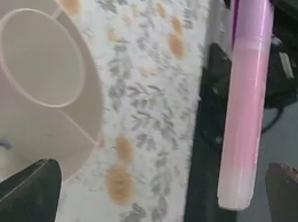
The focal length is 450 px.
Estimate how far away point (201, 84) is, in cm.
67.2
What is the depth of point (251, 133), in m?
0.201
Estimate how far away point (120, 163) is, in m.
0.471
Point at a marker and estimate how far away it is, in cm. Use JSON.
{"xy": [243, 83], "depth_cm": 20.2}
